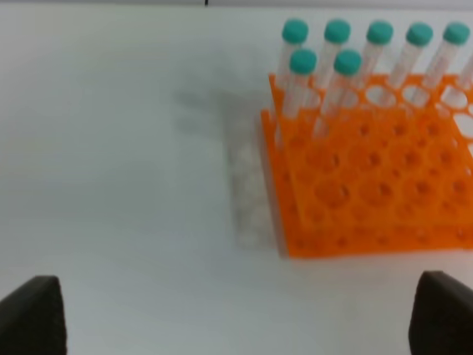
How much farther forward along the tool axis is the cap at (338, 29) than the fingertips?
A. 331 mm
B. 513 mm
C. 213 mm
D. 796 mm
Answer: A
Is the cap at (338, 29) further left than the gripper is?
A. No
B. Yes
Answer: A
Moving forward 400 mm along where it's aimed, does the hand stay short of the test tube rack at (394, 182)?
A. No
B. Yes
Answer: A
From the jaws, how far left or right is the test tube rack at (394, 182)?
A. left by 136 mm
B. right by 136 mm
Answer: B
